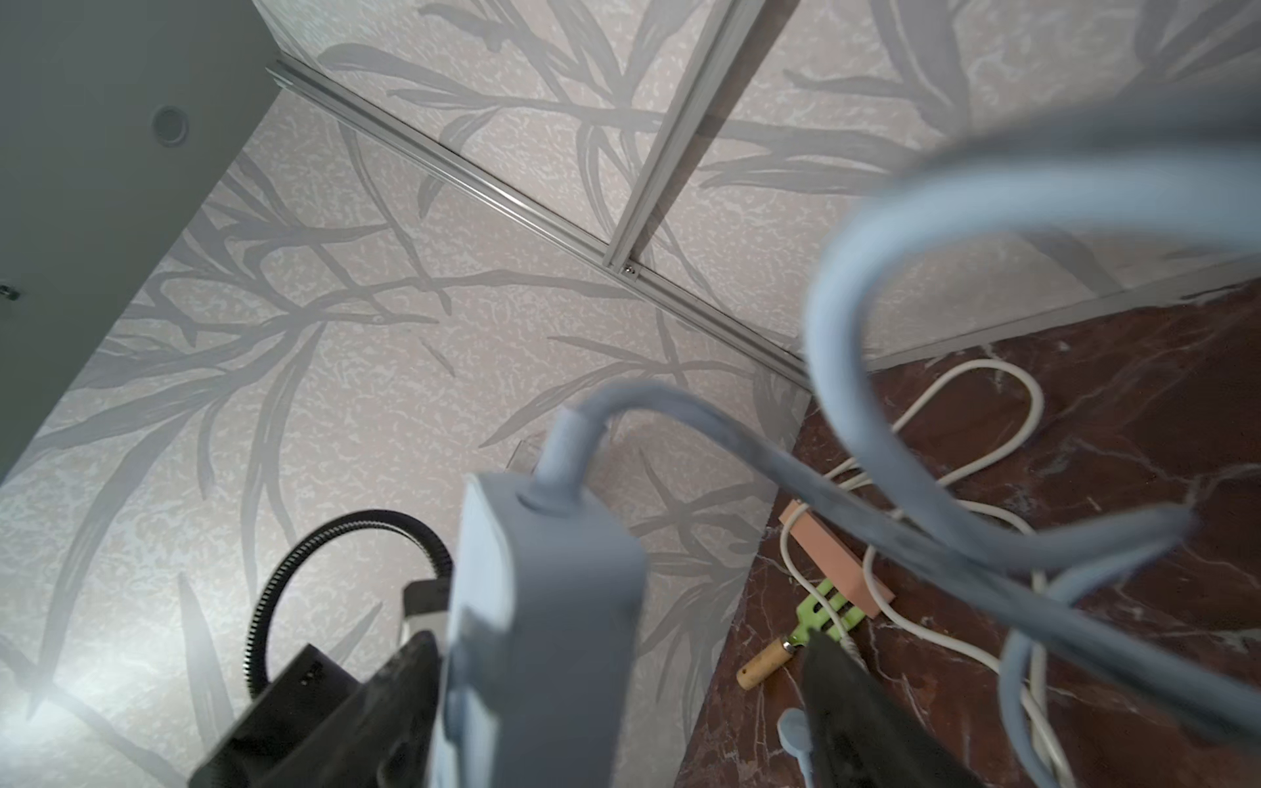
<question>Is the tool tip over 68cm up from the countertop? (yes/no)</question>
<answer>no</answer>
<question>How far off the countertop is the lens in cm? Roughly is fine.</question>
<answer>approx. 38cm</answer>
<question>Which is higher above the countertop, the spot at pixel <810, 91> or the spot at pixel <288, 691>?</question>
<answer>the spot at pixel <288, 691></answer>
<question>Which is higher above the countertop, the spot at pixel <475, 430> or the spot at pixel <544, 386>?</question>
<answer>the spot at pixel <475, 430></answer>
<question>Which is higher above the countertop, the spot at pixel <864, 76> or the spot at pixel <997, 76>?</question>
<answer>the spot at pixel <864, 76></answer>
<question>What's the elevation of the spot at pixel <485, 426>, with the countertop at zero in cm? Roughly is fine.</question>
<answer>approx. 45cm</answer>
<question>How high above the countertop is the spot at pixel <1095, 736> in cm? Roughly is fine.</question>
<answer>approx. 0cm</answer>
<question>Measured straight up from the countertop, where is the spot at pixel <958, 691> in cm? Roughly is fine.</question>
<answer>approx. 0cm</answer>
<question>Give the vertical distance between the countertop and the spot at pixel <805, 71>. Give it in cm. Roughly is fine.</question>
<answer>approx. 31cm</answer>
